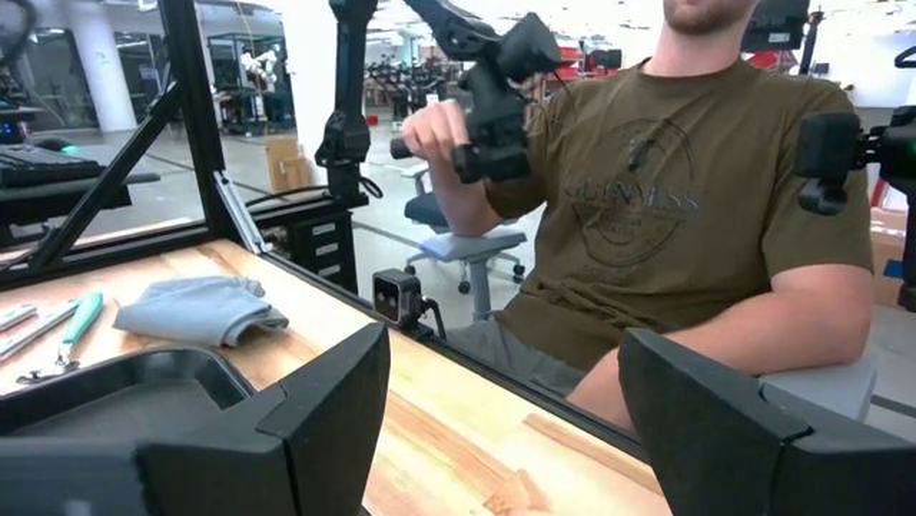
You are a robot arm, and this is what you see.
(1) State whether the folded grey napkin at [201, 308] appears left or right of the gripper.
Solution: left
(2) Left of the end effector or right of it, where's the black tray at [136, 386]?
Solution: left
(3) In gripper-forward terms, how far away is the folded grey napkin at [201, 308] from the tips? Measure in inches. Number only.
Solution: 12.2
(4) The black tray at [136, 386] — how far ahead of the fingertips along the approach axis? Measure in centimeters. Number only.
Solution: 22.5
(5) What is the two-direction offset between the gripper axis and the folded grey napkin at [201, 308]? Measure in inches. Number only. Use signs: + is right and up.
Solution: [-10.5, -5.5]
